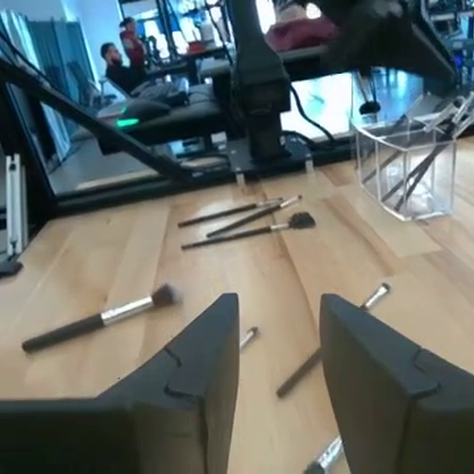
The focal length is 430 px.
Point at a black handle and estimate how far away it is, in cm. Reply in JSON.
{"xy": [83, 327], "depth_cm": 36.7}
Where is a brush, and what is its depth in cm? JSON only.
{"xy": [162, 298], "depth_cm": 38.5}
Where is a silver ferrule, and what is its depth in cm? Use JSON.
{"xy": [119, 314], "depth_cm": 37.7}
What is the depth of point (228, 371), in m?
0.075
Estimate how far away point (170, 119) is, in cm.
94.4
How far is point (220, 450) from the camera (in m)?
0.072
